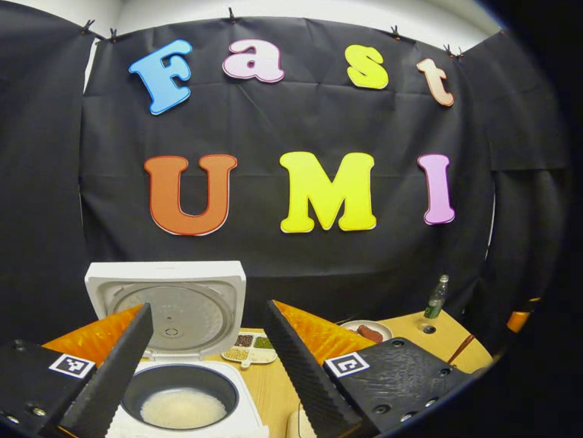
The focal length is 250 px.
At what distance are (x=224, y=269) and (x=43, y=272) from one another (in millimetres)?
665

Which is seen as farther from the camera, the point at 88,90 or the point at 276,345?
the point at 88,90

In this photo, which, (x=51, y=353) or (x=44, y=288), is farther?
(x=44, y=288)

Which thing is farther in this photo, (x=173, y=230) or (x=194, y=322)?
(x=173, y=230)

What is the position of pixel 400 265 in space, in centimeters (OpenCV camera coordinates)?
(42.4, 20.0, 84.4)

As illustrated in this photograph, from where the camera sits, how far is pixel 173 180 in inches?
27.71

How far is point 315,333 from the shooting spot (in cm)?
11.4

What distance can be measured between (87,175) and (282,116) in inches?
28.65

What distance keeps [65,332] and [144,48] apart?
4.198 feet

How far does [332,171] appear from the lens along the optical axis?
2.592 ft

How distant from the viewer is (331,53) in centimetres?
73.7

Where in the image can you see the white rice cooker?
[187, 433]

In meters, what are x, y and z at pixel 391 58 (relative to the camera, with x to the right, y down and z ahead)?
(0.497, -0.715, 0.751)

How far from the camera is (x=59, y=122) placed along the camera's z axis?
0.459 m

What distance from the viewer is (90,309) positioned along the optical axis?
1.953ft

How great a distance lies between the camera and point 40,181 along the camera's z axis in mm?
425

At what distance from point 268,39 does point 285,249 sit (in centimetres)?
89.3

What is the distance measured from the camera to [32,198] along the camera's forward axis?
0.399 meters
